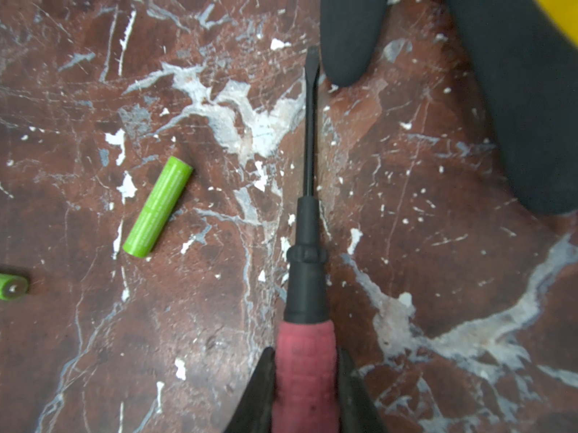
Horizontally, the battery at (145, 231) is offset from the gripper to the left.
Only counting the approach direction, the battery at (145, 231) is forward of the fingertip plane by 0.030 m.
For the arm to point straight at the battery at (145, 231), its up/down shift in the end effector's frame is 0.036 m up.
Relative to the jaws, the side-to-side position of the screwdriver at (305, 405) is 0.002 m right.
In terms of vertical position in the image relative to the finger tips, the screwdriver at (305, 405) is further down.
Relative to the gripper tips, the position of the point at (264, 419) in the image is lower.
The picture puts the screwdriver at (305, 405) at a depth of 0.073 m.
